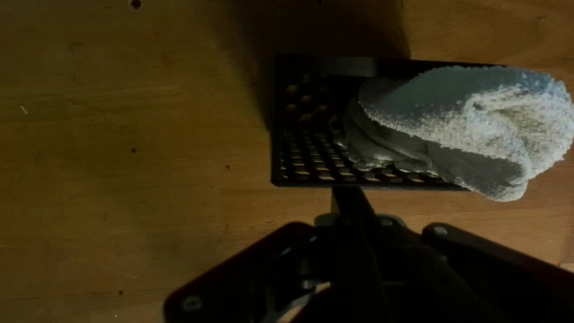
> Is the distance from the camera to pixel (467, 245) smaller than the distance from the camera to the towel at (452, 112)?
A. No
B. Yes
B.
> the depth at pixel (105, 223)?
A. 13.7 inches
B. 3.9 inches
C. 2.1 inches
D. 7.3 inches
A.
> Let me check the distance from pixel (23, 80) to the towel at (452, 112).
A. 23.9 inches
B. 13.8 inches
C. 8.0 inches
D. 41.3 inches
B.
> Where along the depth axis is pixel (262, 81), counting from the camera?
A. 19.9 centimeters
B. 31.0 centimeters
B.
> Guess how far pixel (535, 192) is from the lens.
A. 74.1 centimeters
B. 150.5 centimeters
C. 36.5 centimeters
C.
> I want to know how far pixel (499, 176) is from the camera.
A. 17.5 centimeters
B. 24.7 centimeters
A.
